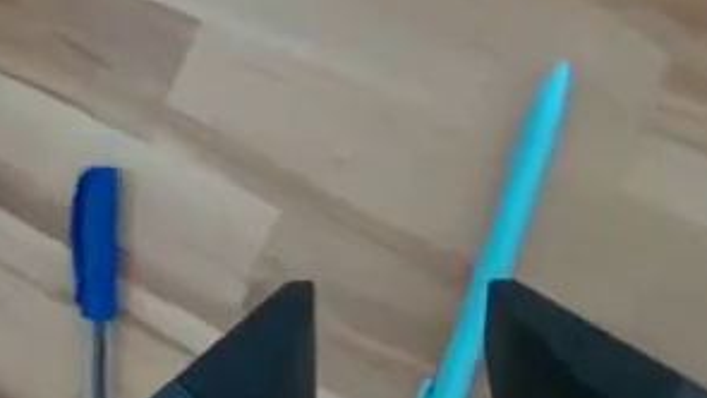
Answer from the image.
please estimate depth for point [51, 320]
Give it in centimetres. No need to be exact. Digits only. 26
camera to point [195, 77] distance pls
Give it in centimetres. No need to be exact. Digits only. 25
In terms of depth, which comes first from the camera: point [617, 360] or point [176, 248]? point [617, 360]
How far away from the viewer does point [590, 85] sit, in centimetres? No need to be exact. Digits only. 22
